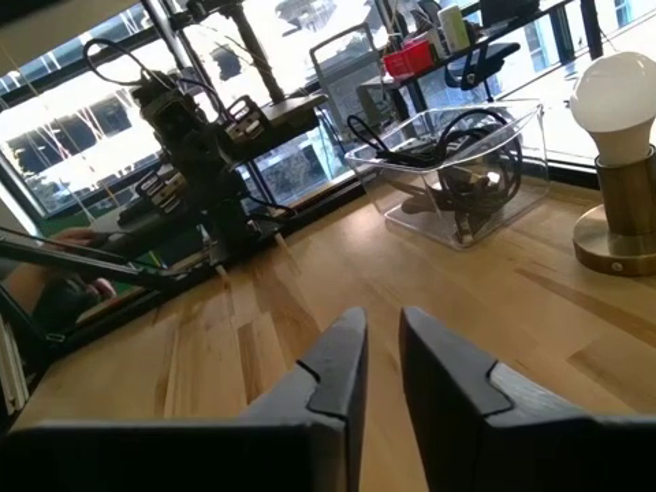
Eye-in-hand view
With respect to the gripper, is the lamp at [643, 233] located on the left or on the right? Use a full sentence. In the photo, the lamp at [643, 233] is found to the right of the gripper.
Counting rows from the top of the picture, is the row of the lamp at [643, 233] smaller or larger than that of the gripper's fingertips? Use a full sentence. The row number is smaller for the lamp at [643, 233].
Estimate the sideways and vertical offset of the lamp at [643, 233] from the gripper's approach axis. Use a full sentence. The alignment correction needed for the lamp at [643, 233] in gripper coordinates is 21.7 cm to the right and 5.3 cm down.
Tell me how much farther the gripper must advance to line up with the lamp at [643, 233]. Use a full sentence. Along the tool axis, the lamp at [643, 233] sits beyond the tool tip by 22.5 cm.
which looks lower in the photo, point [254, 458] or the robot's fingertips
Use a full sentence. In the photo, point [254, 458] appears lower than the robot's fingertips.
